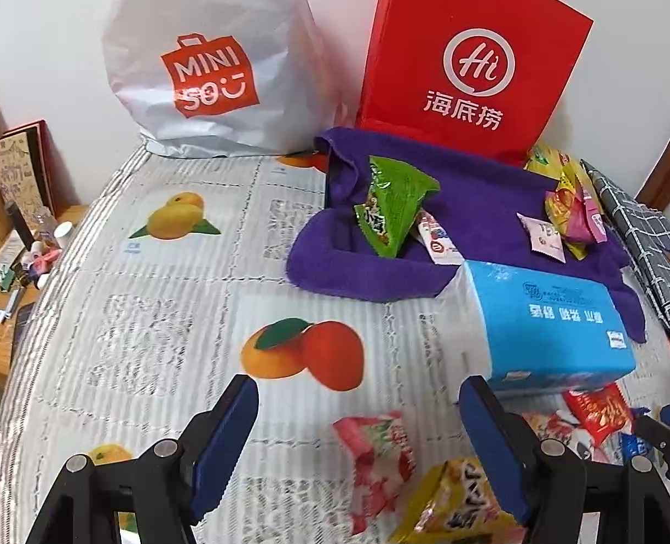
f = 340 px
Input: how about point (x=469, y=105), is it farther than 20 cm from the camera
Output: yep
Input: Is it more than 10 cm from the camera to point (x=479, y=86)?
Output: yep
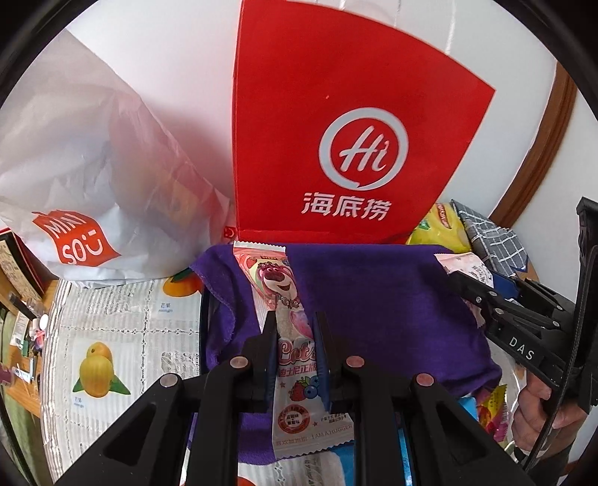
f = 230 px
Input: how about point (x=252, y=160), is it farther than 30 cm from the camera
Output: nope
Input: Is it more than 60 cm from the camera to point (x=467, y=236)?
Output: nope
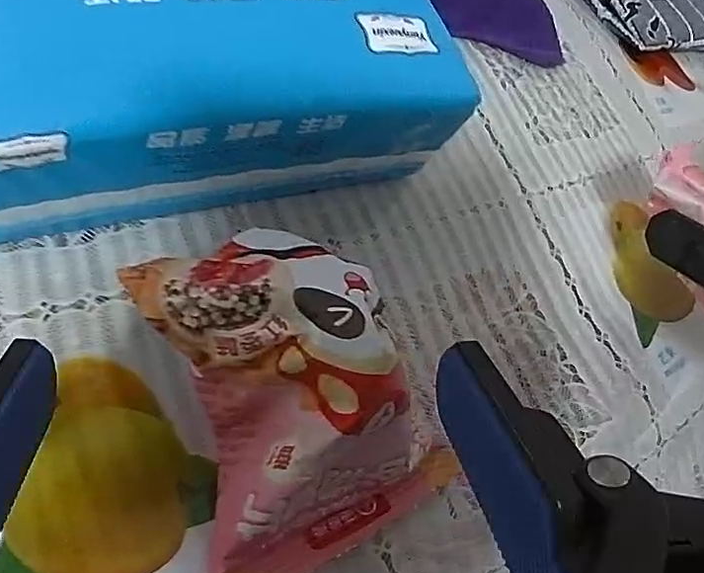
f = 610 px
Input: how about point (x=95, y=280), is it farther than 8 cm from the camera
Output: yep
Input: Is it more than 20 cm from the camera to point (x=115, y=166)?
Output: nope
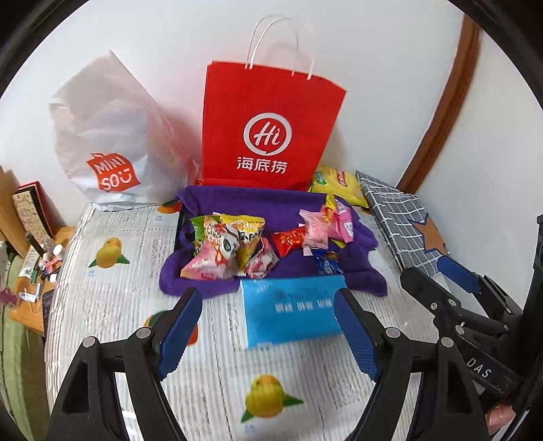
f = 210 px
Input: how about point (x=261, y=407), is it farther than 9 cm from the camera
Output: yep
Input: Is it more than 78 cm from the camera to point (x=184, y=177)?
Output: nope
